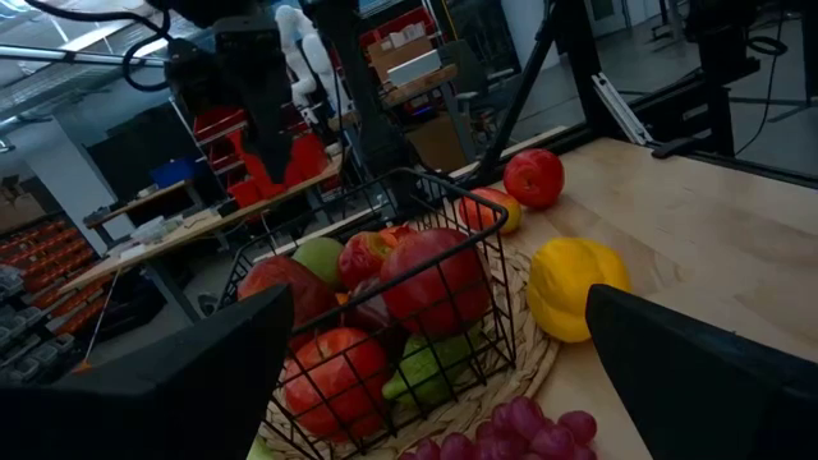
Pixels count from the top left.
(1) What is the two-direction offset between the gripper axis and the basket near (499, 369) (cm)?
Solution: right by 5.7 cm / down by 15.4 cm
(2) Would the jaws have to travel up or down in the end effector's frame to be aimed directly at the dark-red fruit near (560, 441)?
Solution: down
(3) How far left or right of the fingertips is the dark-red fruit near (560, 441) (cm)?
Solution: right by 6.6 cm
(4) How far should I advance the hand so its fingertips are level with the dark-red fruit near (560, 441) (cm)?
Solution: approx. 6.7 cm
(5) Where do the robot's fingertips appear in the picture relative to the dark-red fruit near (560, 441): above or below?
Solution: above
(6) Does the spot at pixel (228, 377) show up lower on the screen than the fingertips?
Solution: yes
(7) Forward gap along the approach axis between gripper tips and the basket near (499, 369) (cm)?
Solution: approx. 17.1 cm
